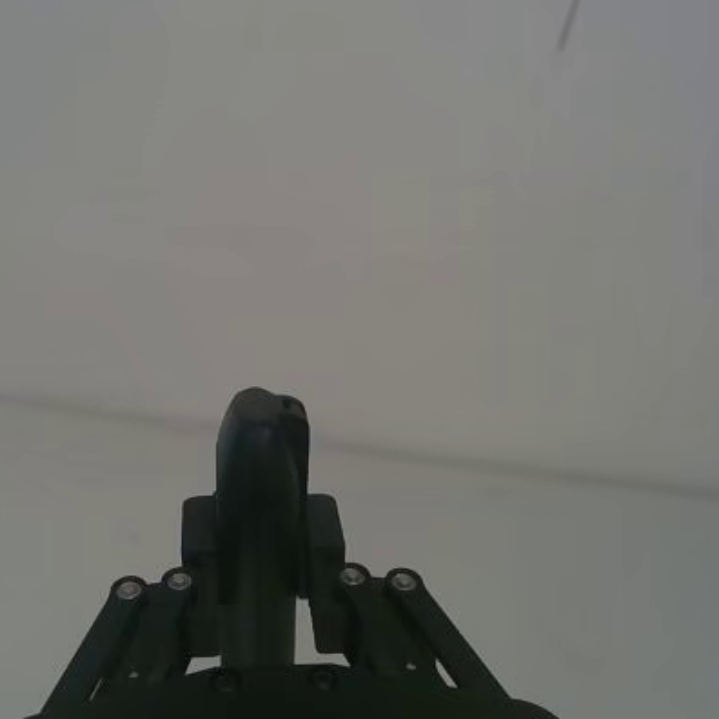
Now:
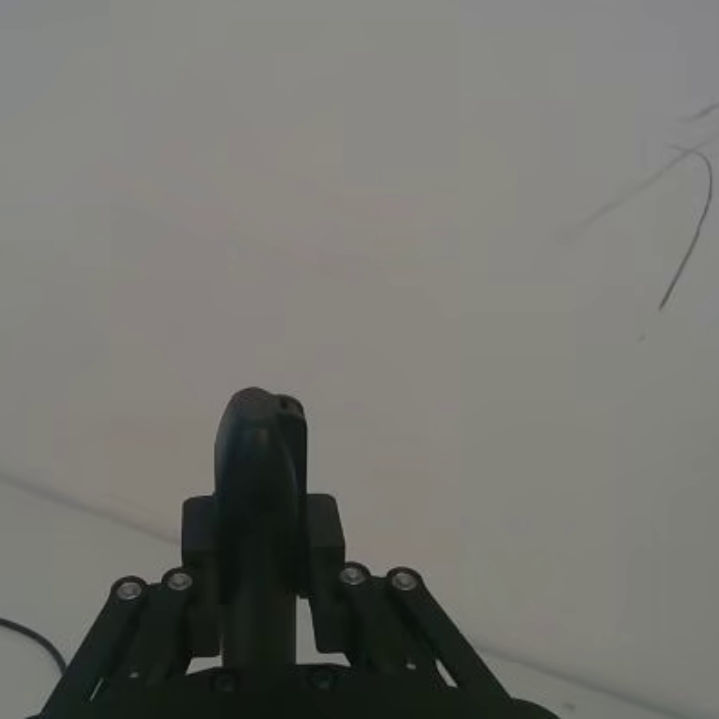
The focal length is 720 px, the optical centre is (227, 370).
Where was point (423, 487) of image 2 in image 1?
[331, 292]
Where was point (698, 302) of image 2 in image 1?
[589, 32]
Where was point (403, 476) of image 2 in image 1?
[309, 284]
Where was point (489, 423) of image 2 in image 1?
[390, 209]
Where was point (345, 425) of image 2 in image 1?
[240, 240]
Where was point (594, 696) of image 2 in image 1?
[525, 471]
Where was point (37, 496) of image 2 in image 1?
out of view
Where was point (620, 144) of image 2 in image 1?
out of view
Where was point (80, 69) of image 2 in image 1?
out of view
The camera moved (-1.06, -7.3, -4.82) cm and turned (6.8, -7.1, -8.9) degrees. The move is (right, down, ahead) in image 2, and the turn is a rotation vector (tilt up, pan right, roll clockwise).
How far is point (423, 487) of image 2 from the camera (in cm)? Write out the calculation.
In image 1: (331, 292)
Lens distortion: small
Without the rotation = (331, 292) rotated by (-6.8, 7.1, 8.9) degrees = (428, 401)
Shift in y = 401 - 487 = -86 px
Pixels from centre = 401 - 370 = 31 px
Depth = (focal length · move down - pixels from centre · move ahead) / shift = (720 · (-7.3) - 31 · (-4.82)) / (-86) = (-5256 - (-149.42)) / (-86) = -5106.58 / (-86) = 59.4 cm
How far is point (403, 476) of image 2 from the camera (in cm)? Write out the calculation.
In image 1: (309, 284)
Lens distortion: small
Without the rotation = (309, 284) rotated by (-6.8, 7.1, 8.9) degrees = (406, 390)
Shift in y = 390 - 476 = -86 px
Pixels from centre = 390 - 370 = 20 px
Depth = (focal length · move down - pixels from centre · move ahead) / shift = (720 · (-7.3) - 20 · (-4.82)) / (-86) = (-5256 - (-96.4)) / (-86) = -5159.6 / (-86) = 60.0 cm
